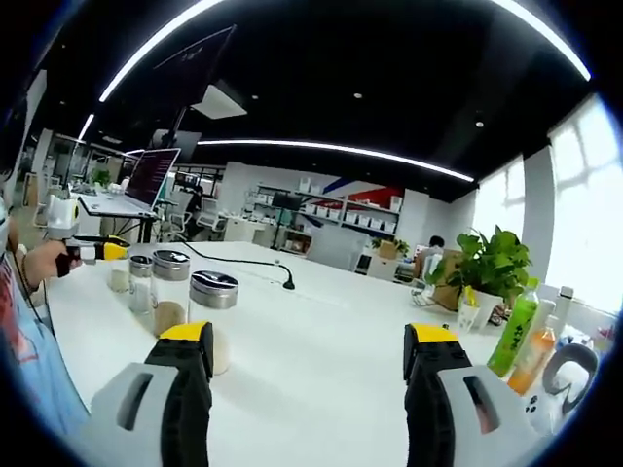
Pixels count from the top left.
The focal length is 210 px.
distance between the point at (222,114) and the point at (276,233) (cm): 263.4
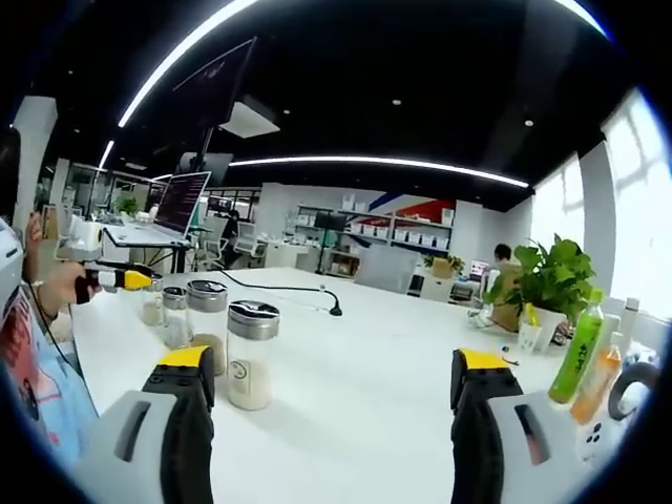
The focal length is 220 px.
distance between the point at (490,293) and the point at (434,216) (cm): 466.9
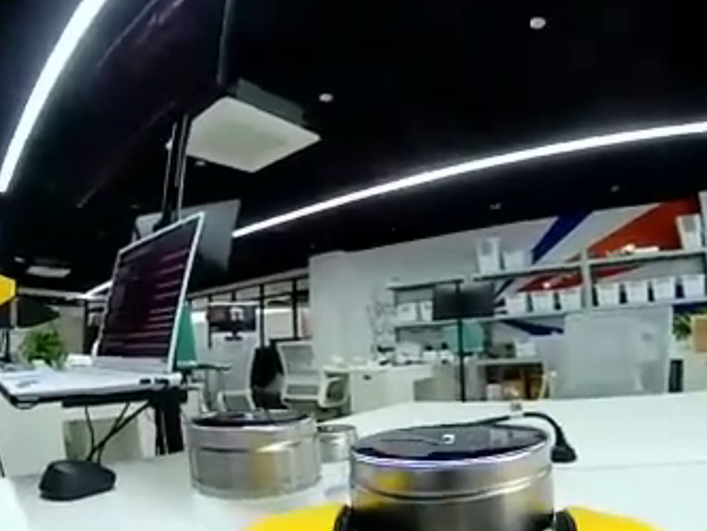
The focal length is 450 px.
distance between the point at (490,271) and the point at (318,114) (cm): 304.4
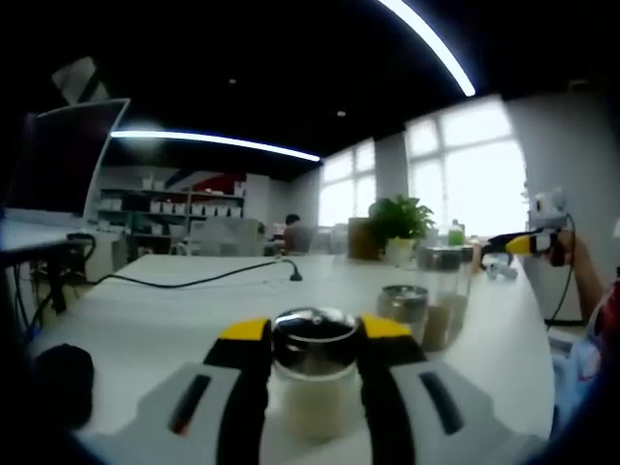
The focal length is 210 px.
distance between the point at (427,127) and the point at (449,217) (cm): 134.6
